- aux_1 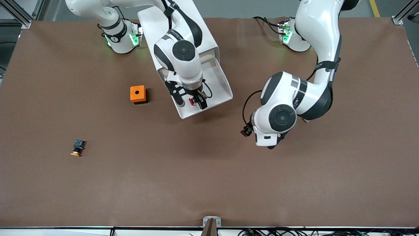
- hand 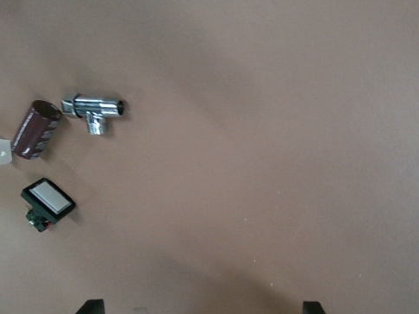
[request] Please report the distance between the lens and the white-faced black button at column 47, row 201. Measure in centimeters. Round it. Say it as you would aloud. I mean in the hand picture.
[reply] Thirty-seven centimetres.
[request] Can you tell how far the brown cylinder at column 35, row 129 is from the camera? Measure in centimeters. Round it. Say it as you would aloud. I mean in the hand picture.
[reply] Thirty-four centimetres.
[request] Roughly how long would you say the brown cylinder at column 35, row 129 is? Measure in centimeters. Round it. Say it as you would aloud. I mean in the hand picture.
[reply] Seven centimetres.
